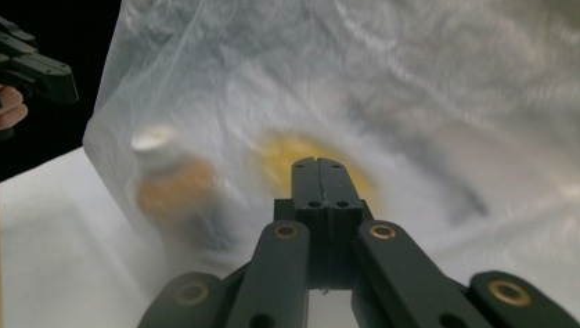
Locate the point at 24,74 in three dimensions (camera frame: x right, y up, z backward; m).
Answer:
(-0.186, 0.063, -0.208)

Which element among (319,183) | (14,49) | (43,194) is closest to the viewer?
(319,183)

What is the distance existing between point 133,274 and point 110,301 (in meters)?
0.030

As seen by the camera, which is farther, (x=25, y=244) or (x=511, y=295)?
(x=25, y=244)

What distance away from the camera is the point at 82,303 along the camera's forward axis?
292 mm

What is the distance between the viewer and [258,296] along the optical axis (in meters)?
0.051

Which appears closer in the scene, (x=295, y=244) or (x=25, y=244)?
(x=295, y=244)

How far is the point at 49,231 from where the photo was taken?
37.8 cm

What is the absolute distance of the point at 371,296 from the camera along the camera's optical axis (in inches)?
2.56

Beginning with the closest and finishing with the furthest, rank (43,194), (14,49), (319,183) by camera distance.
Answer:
(319,183) < (14,49) < (43,194)

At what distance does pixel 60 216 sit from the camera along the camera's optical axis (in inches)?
15.60

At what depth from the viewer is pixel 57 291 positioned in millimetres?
308

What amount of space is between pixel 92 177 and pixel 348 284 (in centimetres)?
49.3

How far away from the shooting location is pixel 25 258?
13.77 inches

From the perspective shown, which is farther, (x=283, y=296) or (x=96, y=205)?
(x=96, y=205)

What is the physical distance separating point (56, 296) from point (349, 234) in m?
0.358

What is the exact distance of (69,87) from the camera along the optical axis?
0.209 metres

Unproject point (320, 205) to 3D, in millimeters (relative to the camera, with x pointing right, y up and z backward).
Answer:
(8, -11, -82)

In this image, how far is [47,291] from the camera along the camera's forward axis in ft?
1.015

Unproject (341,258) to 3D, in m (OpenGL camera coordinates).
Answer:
(0.013, -0.025, -0.078)

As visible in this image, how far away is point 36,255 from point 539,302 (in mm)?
461

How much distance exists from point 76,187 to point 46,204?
0.042 metres

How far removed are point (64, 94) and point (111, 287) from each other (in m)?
0.198
